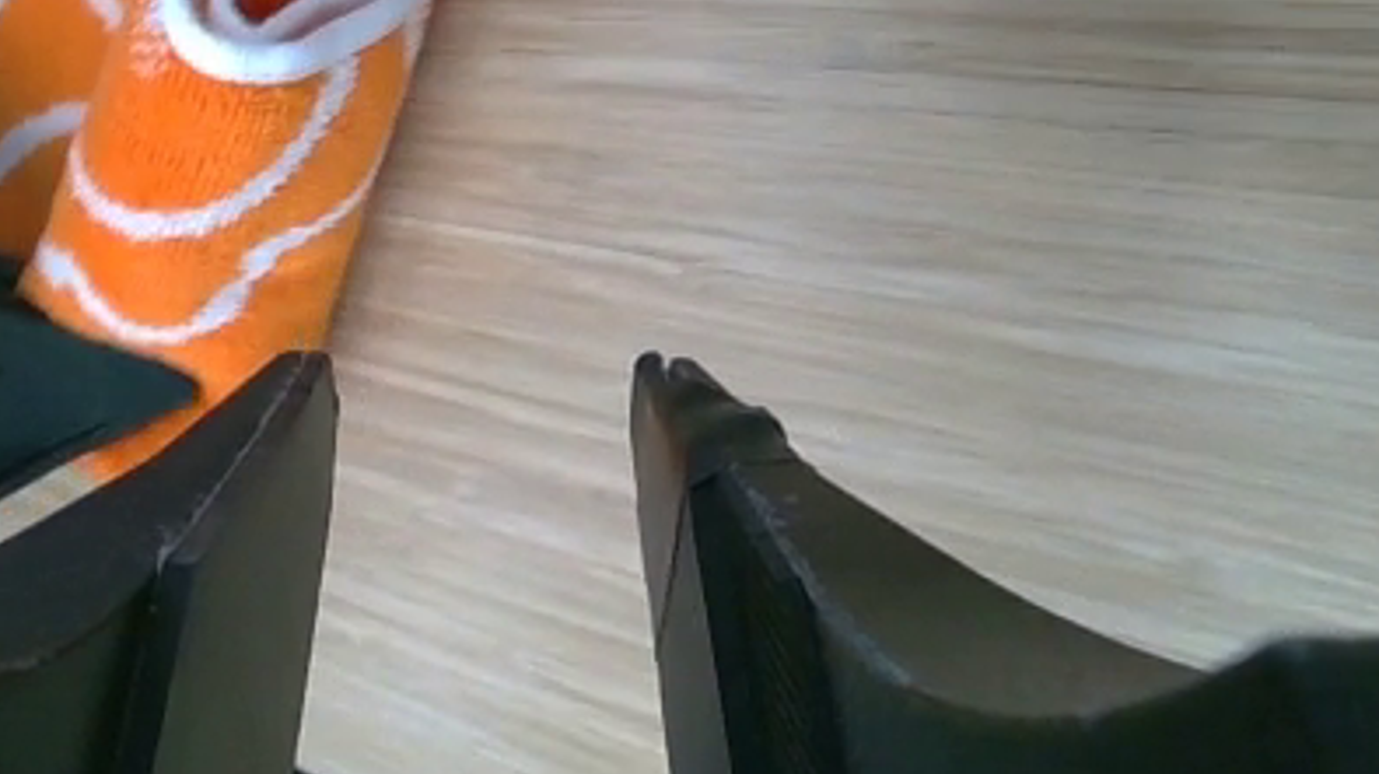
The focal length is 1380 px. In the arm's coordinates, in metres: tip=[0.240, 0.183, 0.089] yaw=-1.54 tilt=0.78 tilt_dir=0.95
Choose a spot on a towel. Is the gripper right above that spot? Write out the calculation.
Towel: pixel (124, 54)
Spot straight below the gripper: (803, 168)
Gap right in the image ≈ -0.100 m
Gap up in the image ≈ 0.008 m
Image right, in the arm's axes = (cos(yaw), sin(yaw)) = (cos(-1.54), sin(-1.54)) = (0.031, -1.000)
Image up, in the arm's axes = (-sin(yaw), cos(yaw)) = (1.000, 0.031)
Move = gap right * image right + gap up * image up = -0.100 * (0.031, -1.000) + 0.008 * (1.000, 0.031) = (0.005, 0.100) m
Target = tip + move = (0.240, 0.183) + (0.005, 0.100) = (0.245, 0.283) m
Distance to move = sqrt(0.005^2 + 0.100^2) = 0.100 m
Lined up (within 0.02 m)? 0.100 >= 0.02, so no
